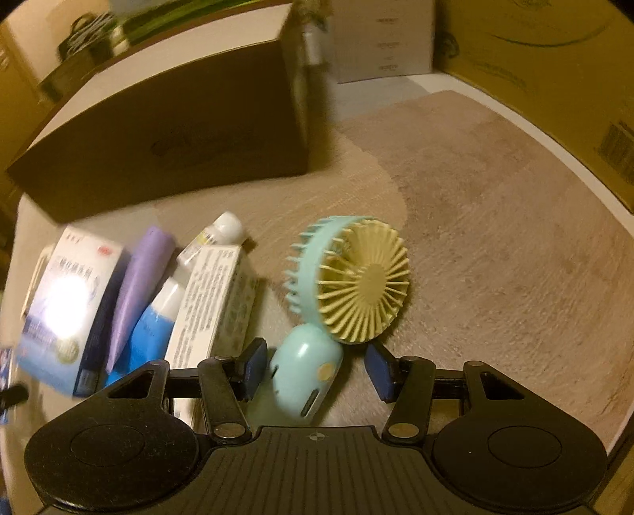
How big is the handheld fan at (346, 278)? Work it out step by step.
Physical span ≈ 5.5 cm
Endpoints: (344, 343), (349, 215)
Span in pixels = √((349 - 344)² + (343 - 215)²) = 128 px
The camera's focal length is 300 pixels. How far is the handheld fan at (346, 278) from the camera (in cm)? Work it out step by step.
Depth = focal length × physical span / span in pixels = 300 × 5.5 / 128 = 12.9 cm
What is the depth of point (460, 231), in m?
0.192
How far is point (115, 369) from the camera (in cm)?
16.0
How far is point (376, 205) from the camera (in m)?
0.213
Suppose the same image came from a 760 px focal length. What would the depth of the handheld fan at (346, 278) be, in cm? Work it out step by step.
Depth = focal length × physical span / span in pixels = 760 × 5.5 / 128 = 32.7 cm
